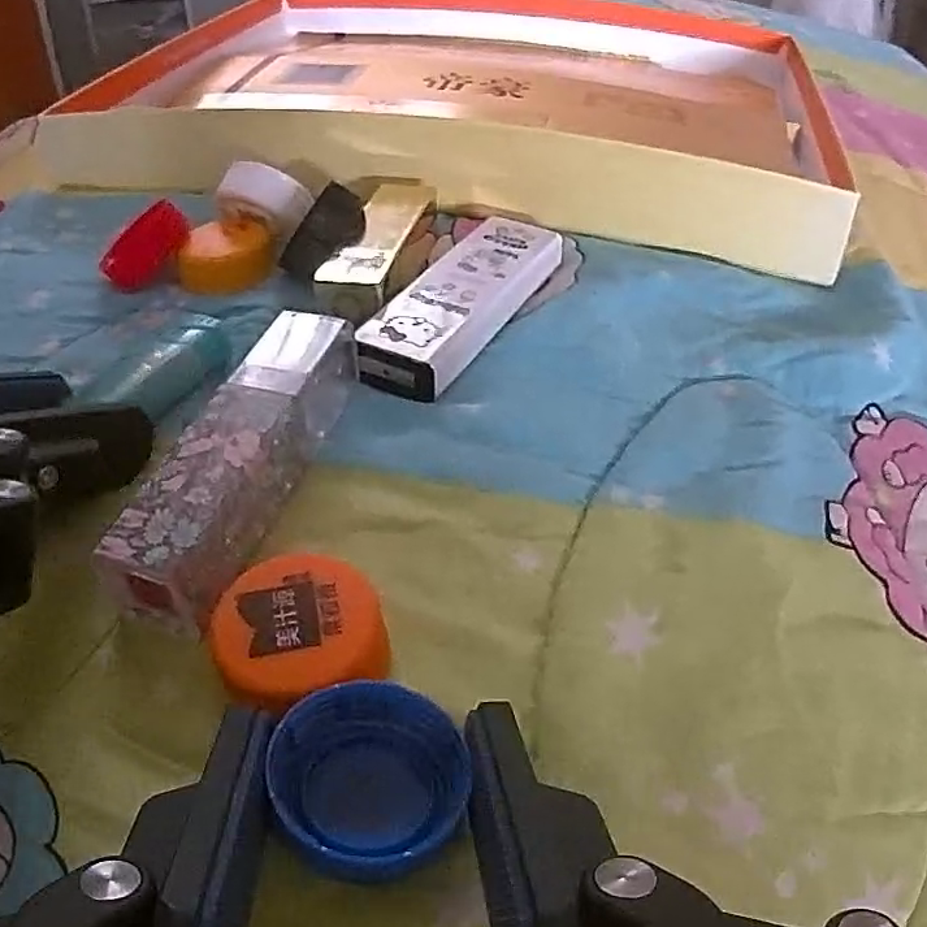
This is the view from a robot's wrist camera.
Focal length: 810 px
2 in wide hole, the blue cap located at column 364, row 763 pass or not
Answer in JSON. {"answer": true}
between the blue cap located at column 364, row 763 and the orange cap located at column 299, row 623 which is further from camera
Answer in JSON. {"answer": "orange cap"}
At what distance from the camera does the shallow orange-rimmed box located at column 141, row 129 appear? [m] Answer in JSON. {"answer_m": 0.265}
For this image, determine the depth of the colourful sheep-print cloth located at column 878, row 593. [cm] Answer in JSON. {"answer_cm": 14.2}
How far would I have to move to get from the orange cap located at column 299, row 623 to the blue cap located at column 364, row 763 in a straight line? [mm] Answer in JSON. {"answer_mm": 30}
